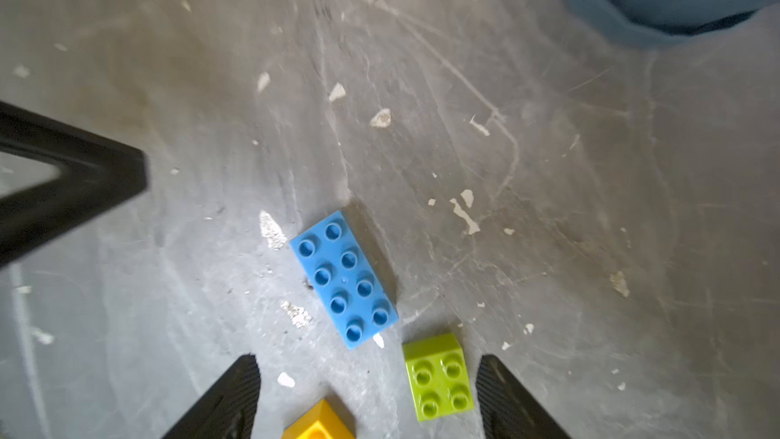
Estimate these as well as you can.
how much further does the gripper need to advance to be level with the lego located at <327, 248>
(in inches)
2.6
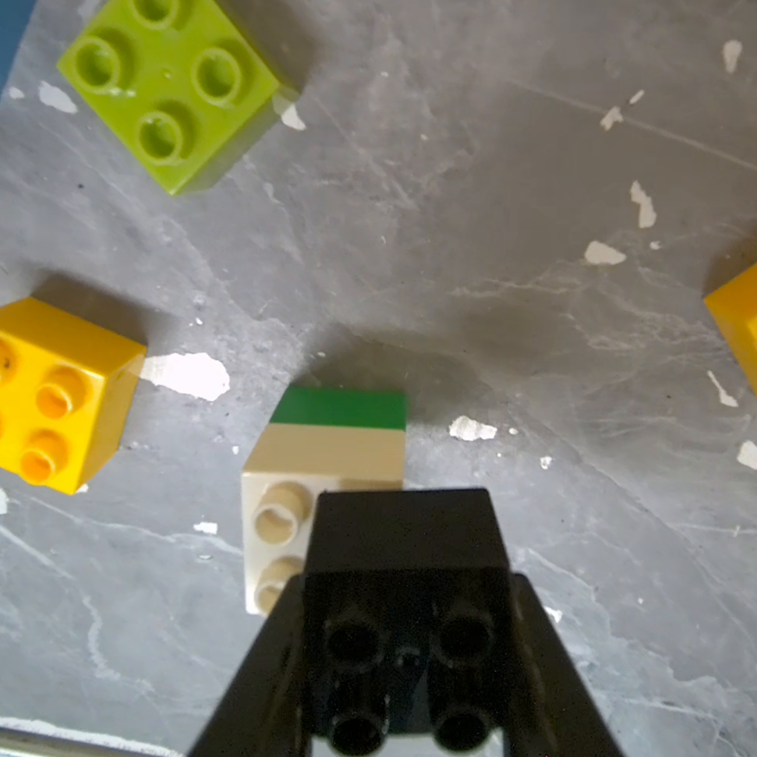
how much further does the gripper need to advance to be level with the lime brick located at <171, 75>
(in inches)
1.8
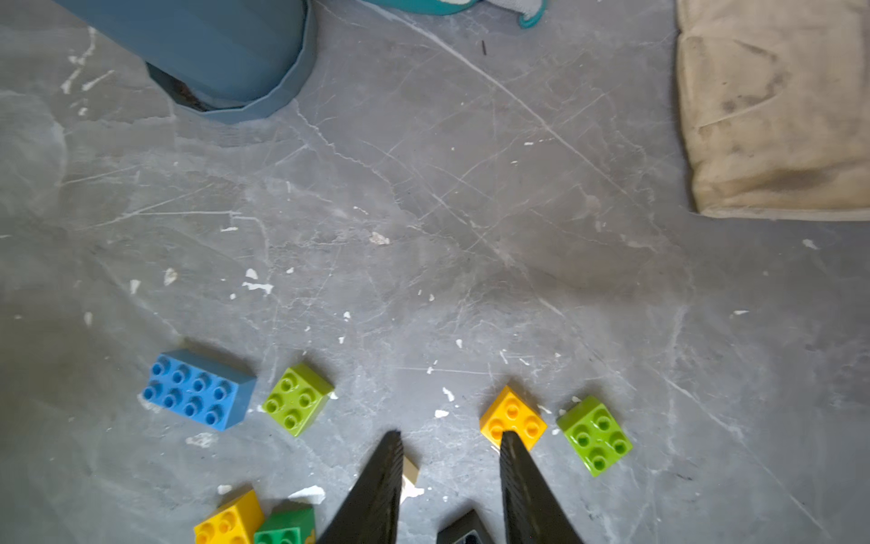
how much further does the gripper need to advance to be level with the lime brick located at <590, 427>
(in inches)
2.9
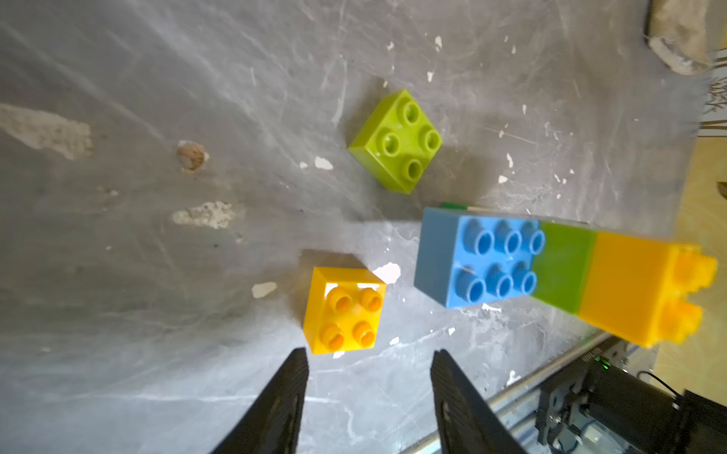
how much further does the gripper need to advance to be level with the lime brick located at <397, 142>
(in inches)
1.9
